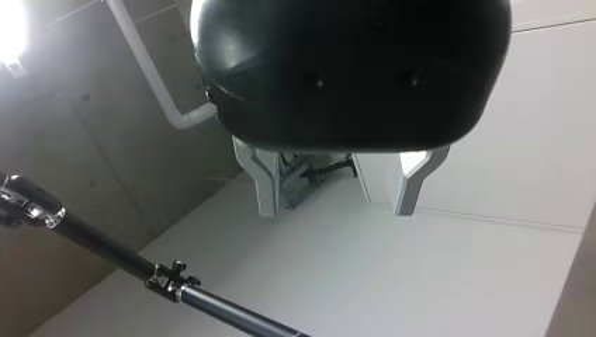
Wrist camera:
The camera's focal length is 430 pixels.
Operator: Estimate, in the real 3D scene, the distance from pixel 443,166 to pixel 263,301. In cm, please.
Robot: 87.6 cm
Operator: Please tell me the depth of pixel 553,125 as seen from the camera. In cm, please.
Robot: 127.8 cm
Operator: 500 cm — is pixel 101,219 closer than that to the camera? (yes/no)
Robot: Yes
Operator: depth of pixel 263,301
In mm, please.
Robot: 1703 mm
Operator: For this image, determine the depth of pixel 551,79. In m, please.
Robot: 1.204 m
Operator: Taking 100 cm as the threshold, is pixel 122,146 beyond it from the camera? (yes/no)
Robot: Yes
